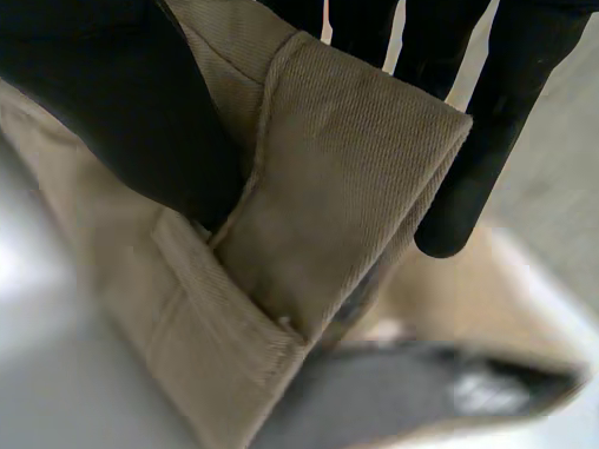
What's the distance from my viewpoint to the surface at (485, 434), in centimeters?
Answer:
21 centimeters
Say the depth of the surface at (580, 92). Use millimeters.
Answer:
586 millimeters
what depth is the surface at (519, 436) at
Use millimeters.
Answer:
226 millimeters
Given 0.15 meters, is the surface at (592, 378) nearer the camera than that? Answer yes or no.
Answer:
no
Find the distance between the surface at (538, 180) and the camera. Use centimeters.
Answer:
62 centimeters
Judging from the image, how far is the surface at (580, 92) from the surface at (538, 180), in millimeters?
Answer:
119 millimeters
